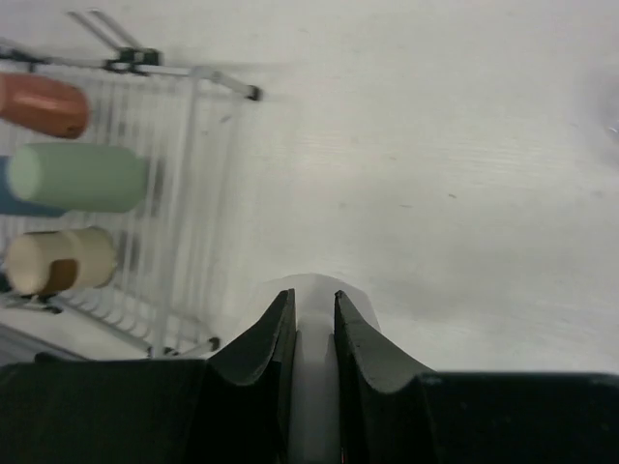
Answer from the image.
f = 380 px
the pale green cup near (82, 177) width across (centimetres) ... 7
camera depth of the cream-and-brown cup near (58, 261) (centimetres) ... 40
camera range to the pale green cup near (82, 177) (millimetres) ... 368
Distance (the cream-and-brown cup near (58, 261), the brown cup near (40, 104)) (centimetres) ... 17
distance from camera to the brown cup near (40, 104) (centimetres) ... 40
